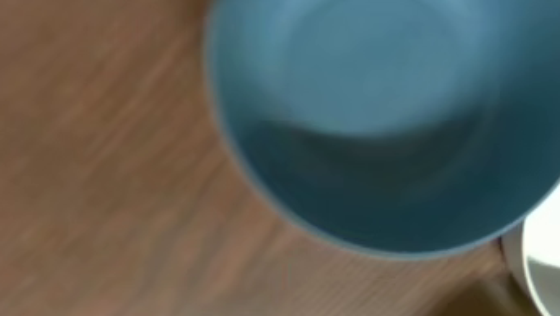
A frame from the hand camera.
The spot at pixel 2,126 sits 281 mm from the camera.
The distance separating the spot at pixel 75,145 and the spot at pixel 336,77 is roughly 143 mm.
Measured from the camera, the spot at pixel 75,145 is 282 mm away.
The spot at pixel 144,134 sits 282 mm from the camera.
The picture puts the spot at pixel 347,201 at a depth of 279 mm.
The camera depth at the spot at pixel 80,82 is 283 mm.
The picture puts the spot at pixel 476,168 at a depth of 277 mm.
